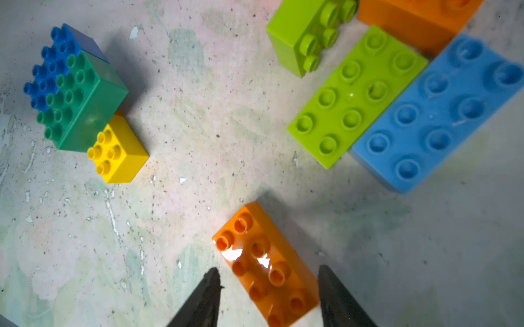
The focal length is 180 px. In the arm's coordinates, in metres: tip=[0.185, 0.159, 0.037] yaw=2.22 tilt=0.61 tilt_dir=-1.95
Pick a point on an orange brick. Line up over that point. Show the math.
Orange brick: pixel (277, 279)
Where the gripper would land: (272, 264)
Offset right in the image ≈ 0.003 m
Offset up in the image ≈ -0.007 m
Image right, in the arm's axes = (cos(yaw), sin(yaw)) = (cos(2.22), sin(2.22)) = (-0.605, 0.797)
Image up, in the arm's axes = (-sin(yaw), cos(yaw)) = (-0.797, -0.605)
Move = offset right · image right + offset up · image up = 0.003 · (-0.605, 0.797) + (-0.007) · (-0.797, -0.605) = (0.004, 0.007) m
Goal = tip + move = (0.185, 0.159) + (0.004, 0.007) = (0.189, 0.166) m
Length of the move = √(0.004² + 0.007²) = 0.008 m
Lined up to begin with (within 0.02 m)? 0.008 < 0.02, so yes
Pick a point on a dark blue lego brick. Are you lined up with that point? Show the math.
Dark blue lego brick: pixel (468, 82)
Where the gripper would land: (272, 264)
Offset right in the image ≈ 0.086 m
Offset up in the image ≈ 0.084 m
Image right, in the arm's axes = (cos(yaw), sin(yaw)) = (cos(2.22), sin(2.22)) = (-0.605, 0.797)
Image up, in the arm's axes = (-sin(yaw), cos(yaw)) = (-0.797, -0.605)
Move = offset right · image right + offset up · image up = 0.086 · (-0.605, 0.797) + 0.084 · (-0.797, -0.605) = (-0.119, 0.018) m
Goal = tip + move = (0.185, 0.159) + (-0.119, 0.018) = (0.066, 0.177) m
Length of the move = √((-0.119)² + 0.018²) = 0.120 m
Lined up (within 0.02 m)? 0.120 ≥ 0.02, so no
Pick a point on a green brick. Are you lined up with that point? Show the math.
Green brick: pixel (381, 66)
Where the gripper would land: (272, 264)
Offset right in the image ≈ 0.055 m
Offset up in the image ≈ 0.095 m
Image right, in the arm's axes = (cos(yaw), sin(yaw)) = (cos(2.22), sin(2.22)) = (-0.605, 0.797)
Image up, in the arm's axes = (-sin(yaw), cos(yaw)) = (-0.797, -0.605)
Move = offset right · image right + offset up · image up = 0.055 · (-0.605, 0.797) + 0.095 · (-0.797, -0.605) = (-0.109, -0.014) m
Goal = tip + move = (0.185, 0.159) + (-0.109, -0.014) = (0.076, 0.145) m
Length of the move = √((-0.109)² + (-0.014)²) = 0.110 m
Lined up (within 0.02 m)? 0.110 ≥ 0.02, so no
